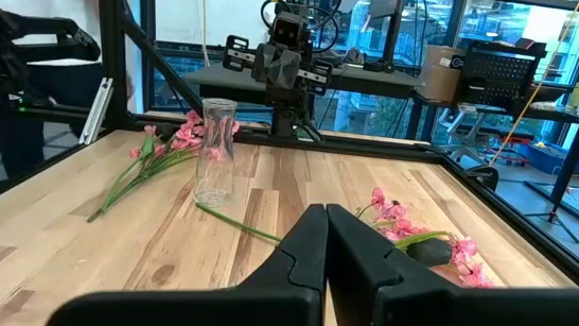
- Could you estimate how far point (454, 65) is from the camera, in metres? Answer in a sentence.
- In camera coordinates, point (454, 65) has a depth of 2.301m.
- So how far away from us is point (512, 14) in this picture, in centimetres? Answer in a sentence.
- The camera is separated from point (512, 14) by 354.0cm.
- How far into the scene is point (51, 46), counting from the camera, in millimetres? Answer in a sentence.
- The camera sees point (51, 46) at a depth of 820mm.
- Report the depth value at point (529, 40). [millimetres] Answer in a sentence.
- From the lens, point (529, 40) is about 2116mm away.
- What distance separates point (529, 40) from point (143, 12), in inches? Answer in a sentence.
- Point (529, 40) and point (143, 12) sit about 110.8in from each other.
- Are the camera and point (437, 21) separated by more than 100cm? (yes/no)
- yes
